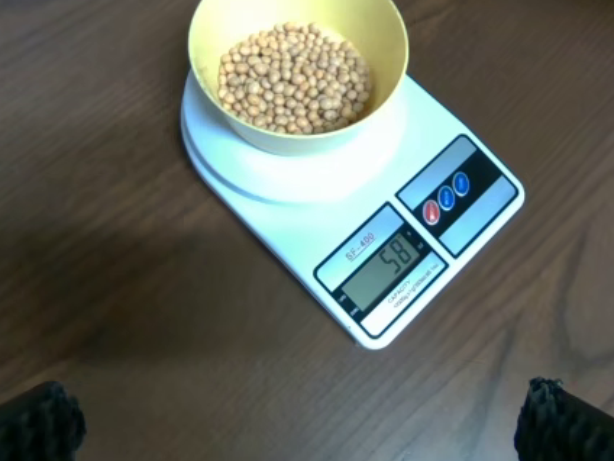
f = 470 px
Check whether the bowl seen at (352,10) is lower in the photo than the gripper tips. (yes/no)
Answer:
No.
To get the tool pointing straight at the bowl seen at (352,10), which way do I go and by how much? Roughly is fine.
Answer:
Right by 0.03 m, up by 0.08 m.
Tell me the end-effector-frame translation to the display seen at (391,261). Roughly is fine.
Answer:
Right by 0.05 m, down by 0.06 m, forward by 0.18 m.
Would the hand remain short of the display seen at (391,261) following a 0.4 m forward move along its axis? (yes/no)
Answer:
No.
